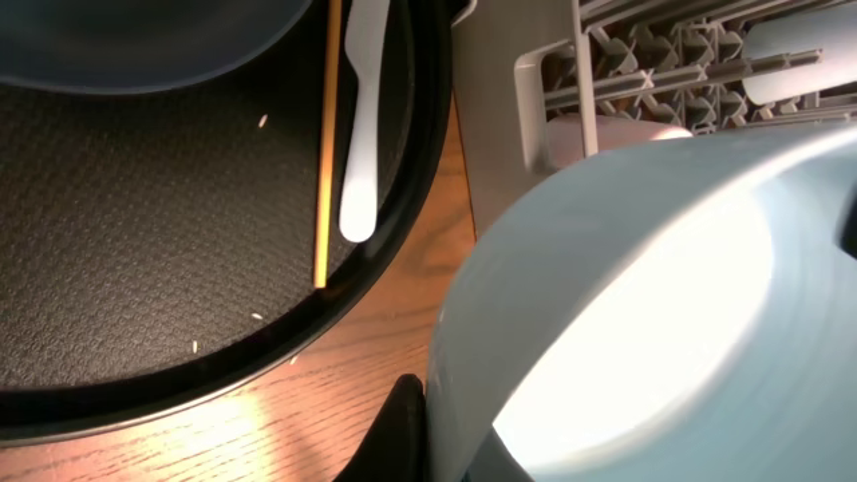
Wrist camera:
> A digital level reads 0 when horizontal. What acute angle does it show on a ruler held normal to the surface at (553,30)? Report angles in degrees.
About 3 degrees
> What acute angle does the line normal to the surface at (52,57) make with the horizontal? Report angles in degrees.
About 29 degrees
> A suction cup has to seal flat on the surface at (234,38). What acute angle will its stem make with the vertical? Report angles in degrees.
About 60 degrees
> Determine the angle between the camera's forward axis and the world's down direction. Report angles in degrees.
About 29 degrees
